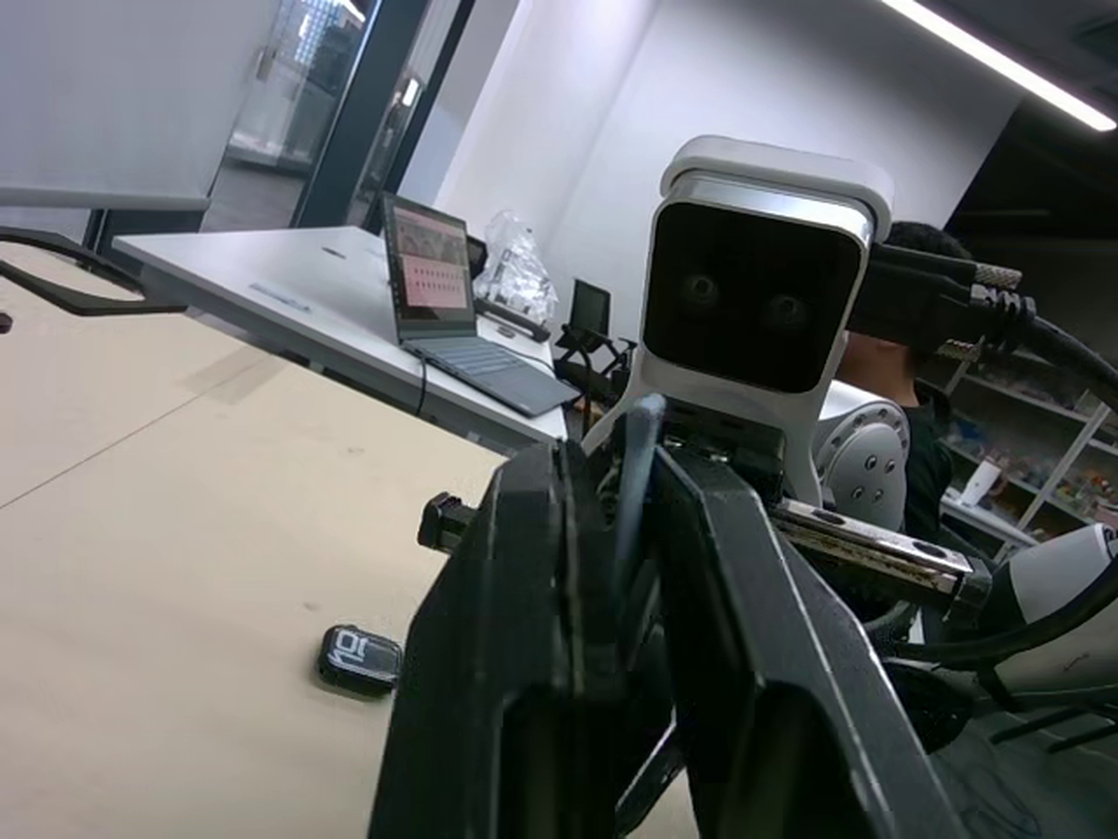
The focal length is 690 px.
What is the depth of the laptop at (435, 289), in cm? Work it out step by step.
Actual size ≈ 37.5 cm
Opposite edges: (384, 213), (518, 412)
Size in pixels = √((518 − 384)² + (412 − 213)²) = 240 px
Distance = focal length × actual size / size in pixels = 690 × 37.5 / 240 = 107.8 cm
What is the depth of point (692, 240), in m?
0.138
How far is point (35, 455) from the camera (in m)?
0.363
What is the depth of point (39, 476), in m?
0.350
